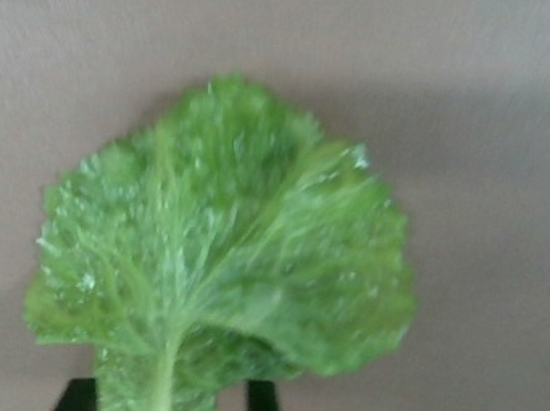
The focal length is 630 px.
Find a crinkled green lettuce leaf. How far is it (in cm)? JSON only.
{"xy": [212, 261], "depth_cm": 20.3}
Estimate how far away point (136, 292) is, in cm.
20.8
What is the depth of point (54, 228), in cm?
21.7
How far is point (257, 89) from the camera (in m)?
0.210
